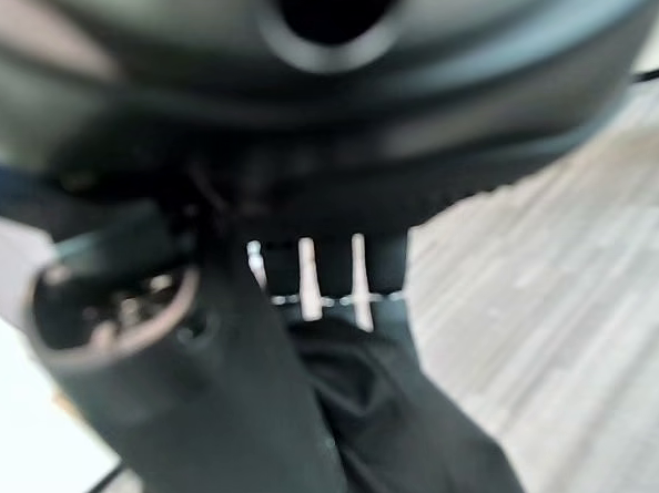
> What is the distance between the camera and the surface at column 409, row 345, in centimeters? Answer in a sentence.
The estimated depth of the surface at column 409, row 345 from the camera is 12.1 cm.
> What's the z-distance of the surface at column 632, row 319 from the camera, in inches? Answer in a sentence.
Looking through the camera, the surface at column 632, row 319 is about 25.0 in away.
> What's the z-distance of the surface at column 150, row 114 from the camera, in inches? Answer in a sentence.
Along the camera's viewing axis, the surface at column 150, row 114 is 1.9 in out.
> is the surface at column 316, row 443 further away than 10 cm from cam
No
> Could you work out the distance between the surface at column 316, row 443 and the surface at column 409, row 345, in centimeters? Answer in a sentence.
The segment joining the surface at column 316, row 443 and the surface at column 409, row 345 has a length of 5.6 cm.
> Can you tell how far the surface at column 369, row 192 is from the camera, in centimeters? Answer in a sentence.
The surface at column 369, row 192 is at a depth of 6.7 cm.
